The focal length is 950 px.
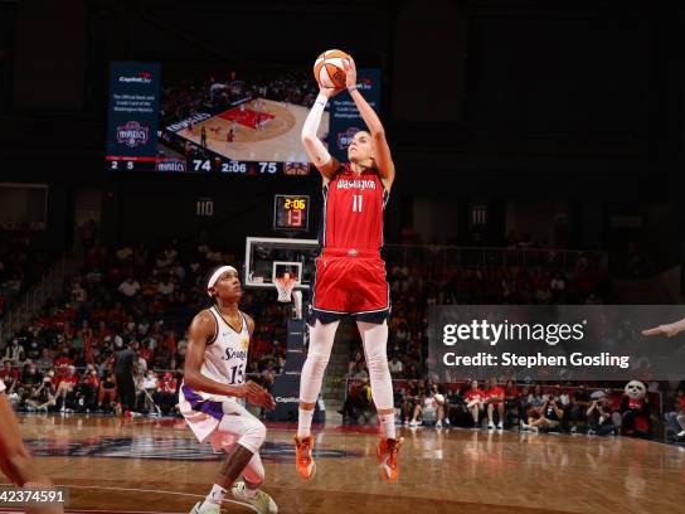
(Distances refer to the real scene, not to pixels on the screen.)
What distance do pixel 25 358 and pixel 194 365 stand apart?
1667 cm

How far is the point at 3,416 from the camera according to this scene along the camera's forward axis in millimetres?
4478

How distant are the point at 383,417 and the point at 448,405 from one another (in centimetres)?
1266

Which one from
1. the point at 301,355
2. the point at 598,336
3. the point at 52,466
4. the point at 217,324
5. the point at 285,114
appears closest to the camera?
the point at 217,324

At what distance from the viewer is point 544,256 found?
2665 centimetres

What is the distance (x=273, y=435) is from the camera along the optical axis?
1494 cm

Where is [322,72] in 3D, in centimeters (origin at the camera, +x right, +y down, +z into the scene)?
(-14, -130, 666)

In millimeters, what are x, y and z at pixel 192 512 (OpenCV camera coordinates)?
(-987, 1673, 6221)

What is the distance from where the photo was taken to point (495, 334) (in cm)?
1367

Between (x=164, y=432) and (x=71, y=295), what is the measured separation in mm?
11813

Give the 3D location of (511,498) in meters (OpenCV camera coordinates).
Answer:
(1.45, 2.06, 8.05)

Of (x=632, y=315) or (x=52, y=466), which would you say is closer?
(x=52, y=466)

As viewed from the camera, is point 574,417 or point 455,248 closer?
point 574,417

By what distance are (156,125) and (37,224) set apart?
6.38 m

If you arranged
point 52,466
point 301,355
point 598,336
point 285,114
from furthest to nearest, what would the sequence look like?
point 285,114
point 301,355
point 598,336
point 52,466

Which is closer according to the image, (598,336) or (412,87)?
(598,336)

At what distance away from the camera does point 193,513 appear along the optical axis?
616 cm

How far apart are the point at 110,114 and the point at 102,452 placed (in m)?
16.4

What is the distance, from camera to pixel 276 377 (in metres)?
17.6

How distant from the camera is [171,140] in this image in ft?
86.3

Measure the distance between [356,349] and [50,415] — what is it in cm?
779

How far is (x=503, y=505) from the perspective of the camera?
7483 mm

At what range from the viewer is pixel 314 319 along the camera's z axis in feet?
22.5
